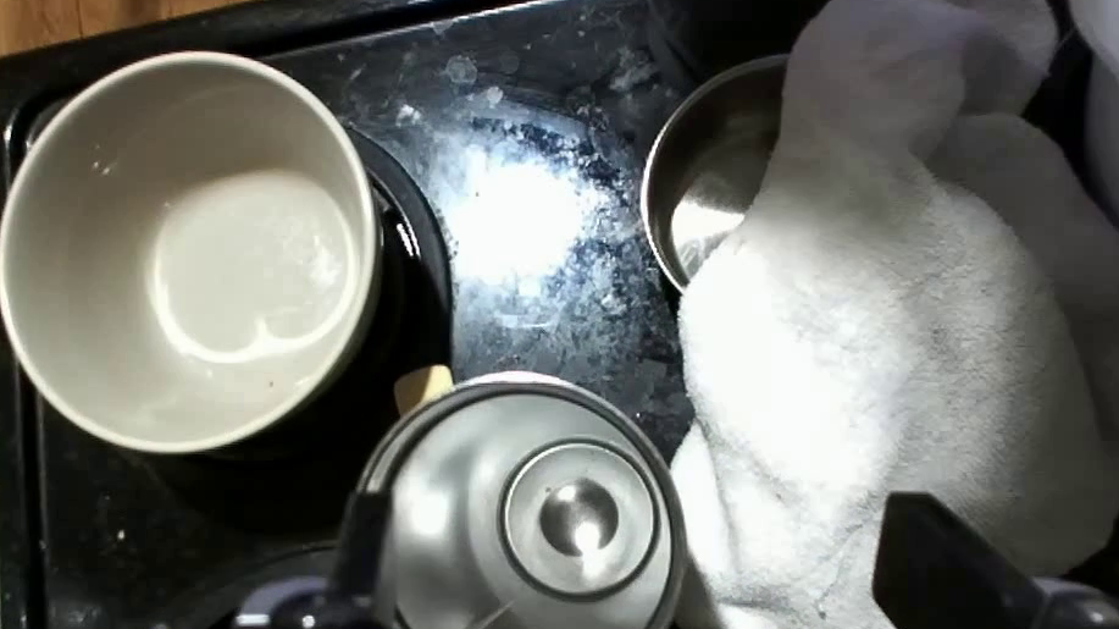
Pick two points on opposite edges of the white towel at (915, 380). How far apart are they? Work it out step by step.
Actual size ≈ 17.0 cm
Edge pixels: (759, 192), (1070, 568)
Size in pixels = √((1070 − 759)² + (568 − 192)²) = 488 px
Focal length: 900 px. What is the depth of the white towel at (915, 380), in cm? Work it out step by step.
Distance = focal length × actual size / size in pixels = 900 × 17.0 / 488 = 31.4 cm
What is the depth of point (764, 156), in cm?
37.2
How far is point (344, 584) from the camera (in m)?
0.125
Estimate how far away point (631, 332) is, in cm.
38.9
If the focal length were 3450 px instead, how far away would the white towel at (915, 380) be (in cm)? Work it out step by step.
Distance = focal length × actual size / size in pixels = 3450 × 17.0 / 488 = 120.2 cm
